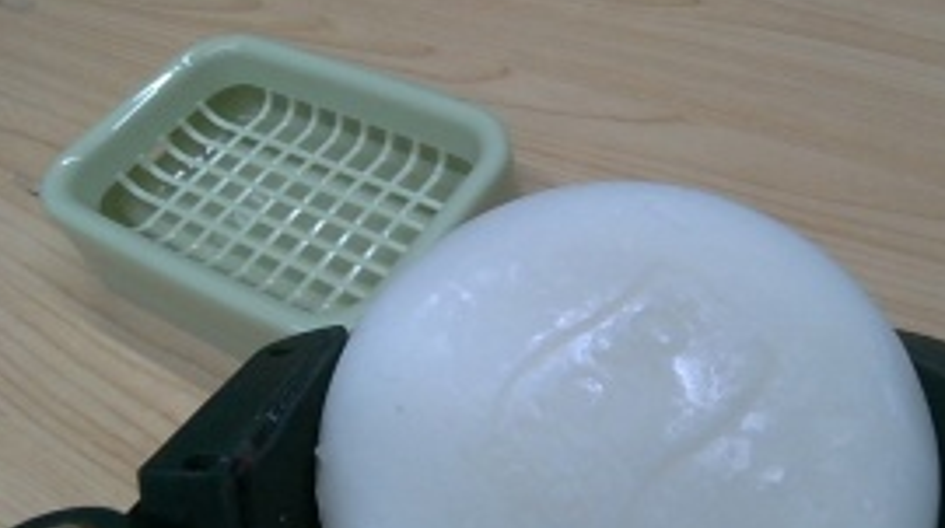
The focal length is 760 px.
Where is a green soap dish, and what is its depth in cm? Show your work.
Pixel: (281, 169)
Endpoints: (133, 298), (398, 81)
Apparent span = sqrt((398 - 133)^2 + (298 - 81)^2) = 343 px
Real span: about 9.7 cm
Distance = focal length * real span / apparent span = 760 * 9.7 / 343 = 21.5 cm
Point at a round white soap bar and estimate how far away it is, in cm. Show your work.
Pixel: (631, 456)
Endpoints: (320, 475), (936, 475)
Apparent span = 936 - 320 = 616 px
Real span: about 6.0 cm
Distance = focal length * real span / apparent span = 760 * 6.0 / 616 = 7.4 cm
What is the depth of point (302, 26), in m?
0.30
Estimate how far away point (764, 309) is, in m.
0.08
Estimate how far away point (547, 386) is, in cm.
7.3
